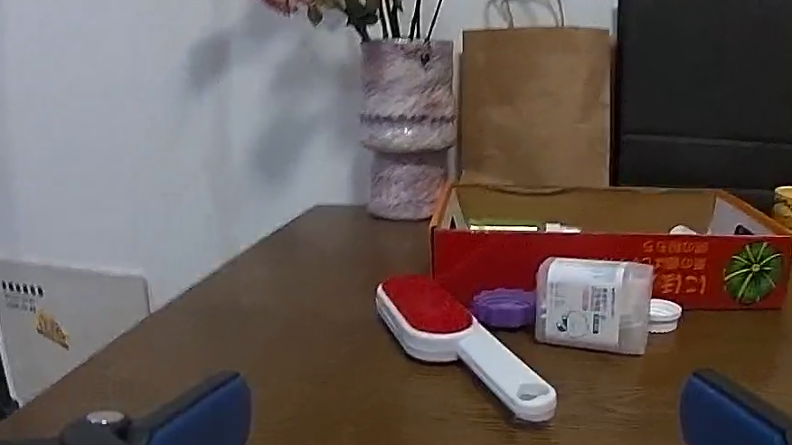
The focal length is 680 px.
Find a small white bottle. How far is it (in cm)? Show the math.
Location: (589, 302)
Edges: (537, 299), (649, 309)
Span in the image = √((649 − 537)² + (309 − 299)²) = 112 px
True span ≈ 8.3 cm
Depth = focal length × true span / span in the image = 680 × 8.3 / 112 = 50.4 cm
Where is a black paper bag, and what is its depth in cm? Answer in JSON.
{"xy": [710, 81], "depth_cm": 81.6}
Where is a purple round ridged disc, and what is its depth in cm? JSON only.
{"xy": [499, 307], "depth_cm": 52.9}
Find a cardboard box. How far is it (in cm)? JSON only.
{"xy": [735, 265], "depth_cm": 56.4}
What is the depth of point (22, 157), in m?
1.096
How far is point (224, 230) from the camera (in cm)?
106.8
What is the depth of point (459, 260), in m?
0.571
